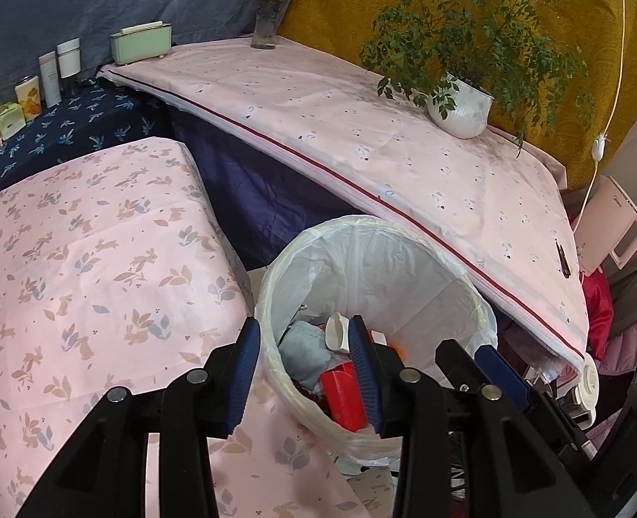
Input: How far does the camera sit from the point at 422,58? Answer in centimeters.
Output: 45.8
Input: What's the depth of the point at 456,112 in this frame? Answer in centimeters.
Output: 51.7
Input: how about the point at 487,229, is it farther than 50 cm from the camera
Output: No
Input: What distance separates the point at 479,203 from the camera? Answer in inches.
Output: 15.5
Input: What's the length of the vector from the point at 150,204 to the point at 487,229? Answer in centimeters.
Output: 44.6
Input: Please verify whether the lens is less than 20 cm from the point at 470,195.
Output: No
